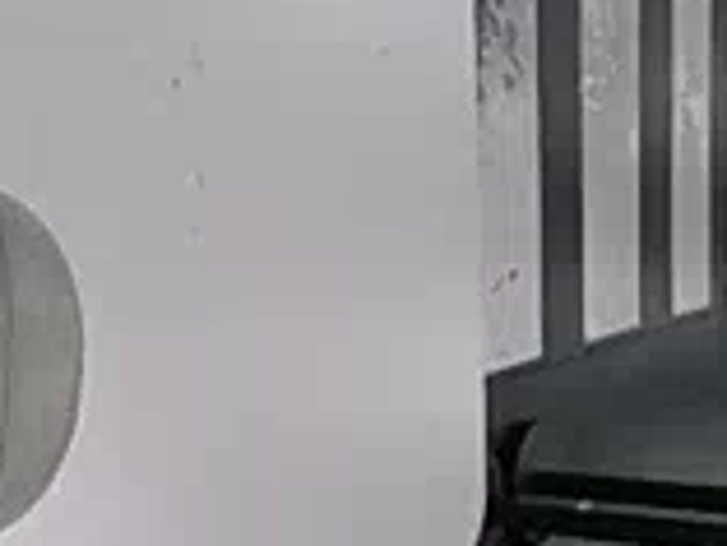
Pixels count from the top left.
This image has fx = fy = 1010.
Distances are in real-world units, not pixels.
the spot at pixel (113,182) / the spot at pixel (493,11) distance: 2.27 m.
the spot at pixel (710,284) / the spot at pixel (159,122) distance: 4.20 m.
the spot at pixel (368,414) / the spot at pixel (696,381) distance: 3.92 m.
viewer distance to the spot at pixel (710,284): 4.27 m.
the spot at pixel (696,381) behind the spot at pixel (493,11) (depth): 1.66 m.
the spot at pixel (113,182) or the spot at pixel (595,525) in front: The spot at pixel (113,182).
